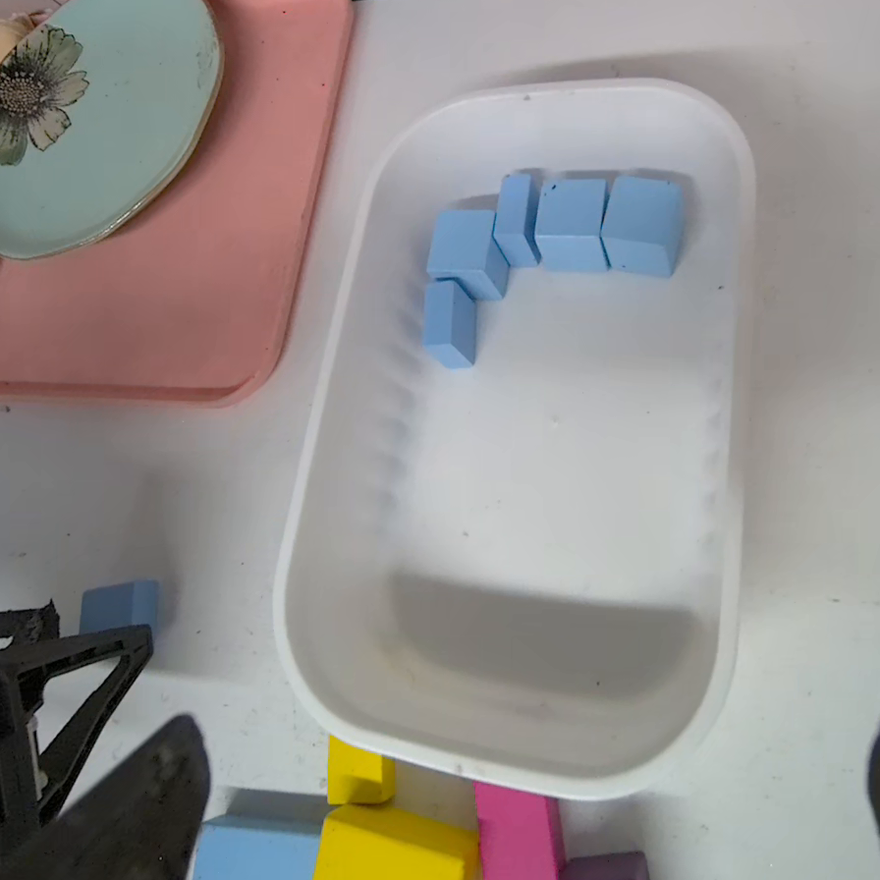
[INFO] measured depth of the narrow blue block at 462,257: 305mm
[INFO] the narrow blue block at 462,257_width: 34mm
